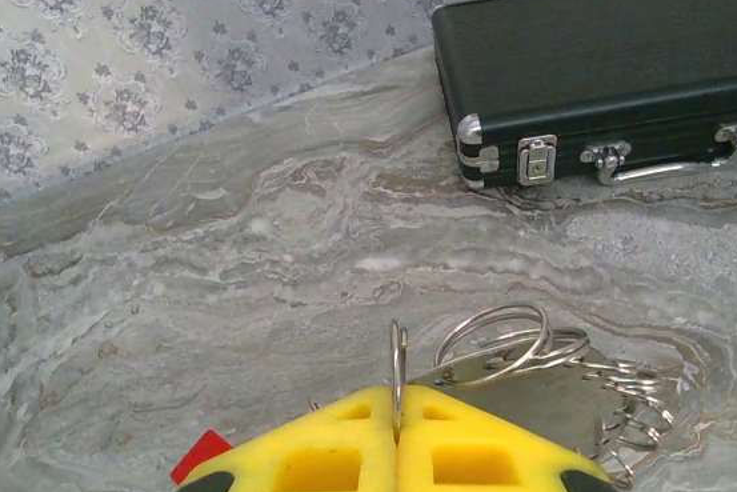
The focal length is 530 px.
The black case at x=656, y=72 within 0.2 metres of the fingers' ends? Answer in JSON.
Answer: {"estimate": false}
